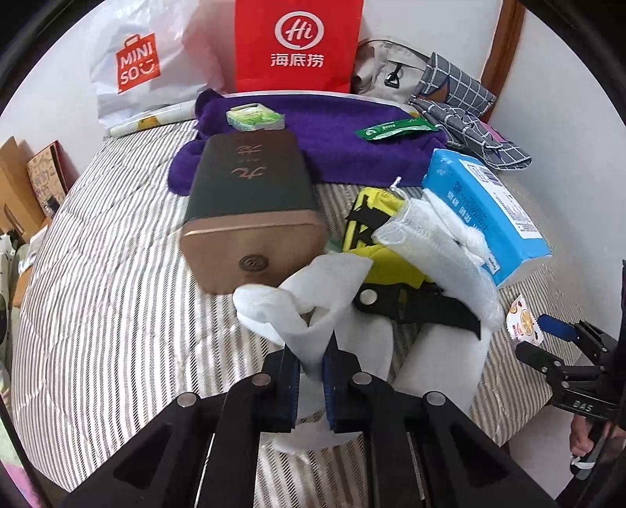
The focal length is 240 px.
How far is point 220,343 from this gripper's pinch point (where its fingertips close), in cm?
5.9

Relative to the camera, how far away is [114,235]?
0.178 meters

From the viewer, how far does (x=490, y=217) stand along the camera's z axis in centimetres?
16.6

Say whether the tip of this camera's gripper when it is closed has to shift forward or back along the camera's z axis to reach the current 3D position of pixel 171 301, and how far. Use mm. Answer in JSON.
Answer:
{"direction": "forward", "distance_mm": 22}

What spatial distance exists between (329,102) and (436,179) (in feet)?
0.754

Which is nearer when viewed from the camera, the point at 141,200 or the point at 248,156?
the point at 248,156

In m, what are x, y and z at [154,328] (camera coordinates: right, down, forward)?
(-0.108, 0.039, 0.140)

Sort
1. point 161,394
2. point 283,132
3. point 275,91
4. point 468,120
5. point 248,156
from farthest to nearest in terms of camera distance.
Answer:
point 468,120, point 275,91, point 283,132, point 248,156, point 161,394

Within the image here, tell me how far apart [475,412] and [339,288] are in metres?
0.148

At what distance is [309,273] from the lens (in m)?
0.126

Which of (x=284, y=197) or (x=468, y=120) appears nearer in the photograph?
(x=284, y=197)

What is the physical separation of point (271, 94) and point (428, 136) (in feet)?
0.834

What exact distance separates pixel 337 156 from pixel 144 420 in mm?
268

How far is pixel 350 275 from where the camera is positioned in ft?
0.416

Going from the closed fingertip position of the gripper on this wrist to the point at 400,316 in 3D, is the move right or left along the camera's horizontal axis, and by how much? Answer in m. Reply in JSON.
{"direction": "right", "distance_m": 0.058}

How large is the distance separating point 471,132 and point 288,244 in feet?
1.287

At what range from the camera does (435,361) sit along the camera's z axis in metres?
0.119

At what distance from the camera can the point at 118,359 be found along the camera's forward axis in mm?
122

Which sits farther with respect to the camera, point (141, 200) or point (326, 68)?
point (326, 68)

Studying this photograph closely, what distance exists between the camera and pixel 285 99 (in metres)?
0.311

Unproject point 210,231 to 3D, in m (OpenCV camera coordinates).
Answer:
(-0.049, -0.020, 0.110)

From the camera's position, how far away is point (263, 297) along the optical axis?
0.120 m

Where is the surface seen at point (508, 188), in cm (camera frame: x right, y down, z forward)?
(39.8, -16.7, 33.6)

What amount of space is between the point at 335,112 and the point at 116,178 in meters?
0.349

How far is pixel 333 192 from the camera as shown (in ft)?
0.761

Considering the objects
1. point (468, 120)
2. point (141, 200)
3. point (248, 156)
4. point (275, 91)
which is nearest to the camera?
point (248, 156)

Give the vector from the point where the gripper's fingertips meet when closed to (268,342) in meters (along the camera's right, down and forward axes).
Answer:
(-0.026, 0.010, 0.017)
